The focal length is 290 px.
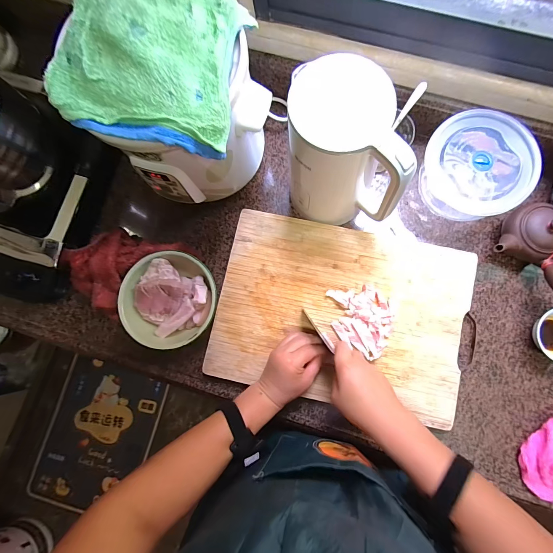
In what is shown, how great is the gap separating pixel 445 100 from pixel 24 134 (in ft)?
2.254

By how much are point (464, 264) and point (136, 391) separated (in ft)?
4.488

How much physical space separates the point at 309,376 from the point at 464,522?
0.246m

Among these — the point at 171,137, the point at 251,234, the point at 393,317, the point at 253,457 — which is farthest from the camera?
the point at 251,234

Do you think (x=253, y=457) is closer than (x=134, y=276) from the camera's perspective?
Yes

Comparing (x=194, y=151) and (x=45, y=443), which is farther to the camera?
(x=45, y=443)

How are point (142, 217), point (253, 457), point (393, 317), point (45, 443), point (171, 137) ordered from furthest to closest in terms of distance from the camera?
point (45, 443)
point (142, 217)
point (393, 317)
point (253, 457)
point (171, 137)

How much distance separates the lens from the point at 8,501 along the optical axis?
1290 millimetres

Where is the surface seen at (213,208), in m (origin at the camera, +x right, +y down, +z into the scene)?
(-0.120, -0.131, 0.585)

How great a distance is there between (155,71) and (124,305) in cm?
35.6

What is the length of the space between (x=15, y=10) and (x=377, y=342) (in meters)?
1.050

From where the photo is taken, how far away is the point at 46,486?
4.153 feet

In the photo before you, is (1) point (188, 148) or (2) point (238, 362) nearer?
(1) point (188, 148)

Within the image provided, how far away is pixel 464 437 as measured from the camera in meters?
0.469

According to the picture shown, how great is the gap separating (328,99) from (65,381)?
5.071 feet

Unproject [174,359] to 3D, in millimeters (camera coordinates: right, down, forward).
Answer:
(-186, 155, 552)

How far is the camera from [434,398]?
1.528ft

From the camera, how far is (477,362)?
485mm

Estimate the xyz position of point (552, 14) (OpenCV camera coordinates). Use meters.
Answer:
(0.481, -0.456, 0.476)

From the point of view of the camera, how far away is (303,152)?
39.9 centimetres

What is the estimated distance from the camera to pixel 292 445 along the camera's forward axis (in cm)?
43.3

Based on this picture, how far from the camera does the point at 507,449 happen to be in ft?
1.505

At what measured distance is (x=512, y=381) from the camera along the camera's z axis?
474 millimetres
